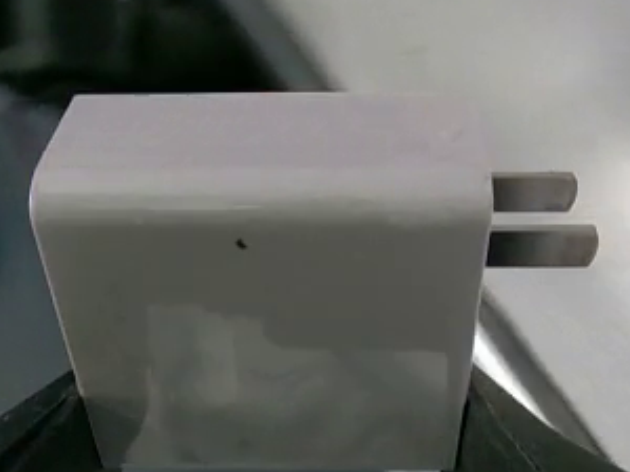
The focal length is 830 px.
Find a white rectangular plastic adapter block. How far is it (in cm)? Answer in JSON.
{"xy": [263, 259], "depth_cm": 9.9}
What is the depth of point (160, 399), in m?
0.116
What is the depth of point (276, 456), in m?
0.123
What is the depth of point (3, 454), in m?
0.094
